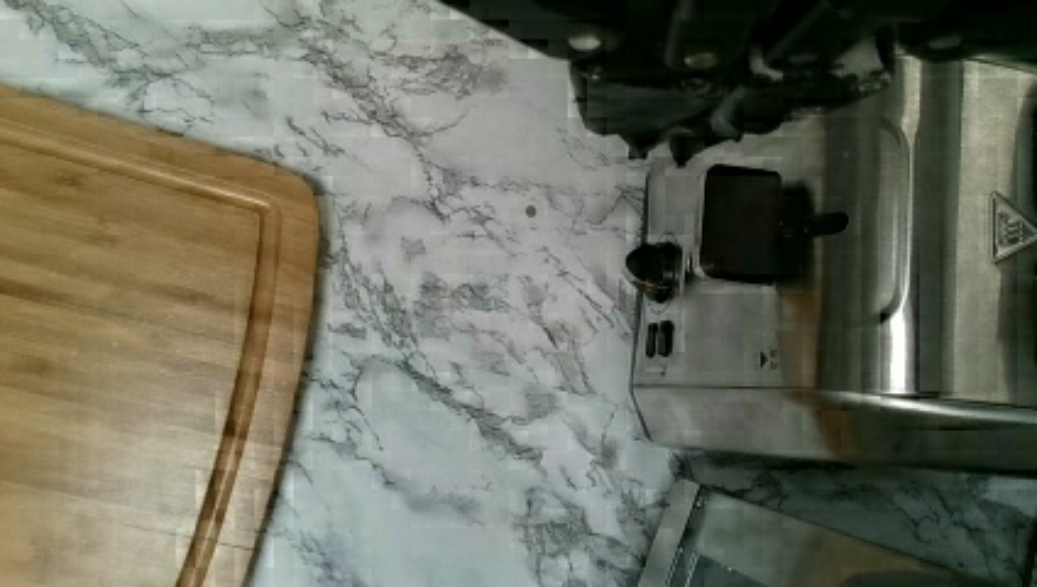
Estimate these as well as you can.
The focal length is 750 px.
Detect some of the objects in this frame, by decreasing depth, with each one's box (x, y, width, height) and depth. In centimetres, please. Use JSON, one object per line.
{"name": "wooden cutting board", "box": [0, 88, 318, 499], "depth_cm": 33.3}
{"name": "silver toaster", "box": [629, 56, 408, 416], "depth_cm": 23.4}

